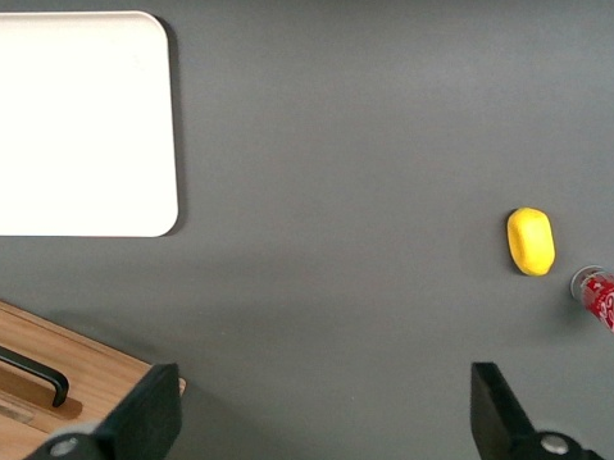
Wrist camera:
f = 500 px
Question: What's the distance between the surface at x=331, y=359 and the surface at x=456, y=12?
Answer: Just about 447 mm.

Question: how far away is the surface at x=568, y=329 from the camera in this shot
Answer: I'd say 599 mm.

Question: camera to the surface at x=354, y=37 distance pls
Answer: It's roughly 551 mm from the lens.

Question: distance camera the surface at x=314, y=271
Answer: 617 mm.

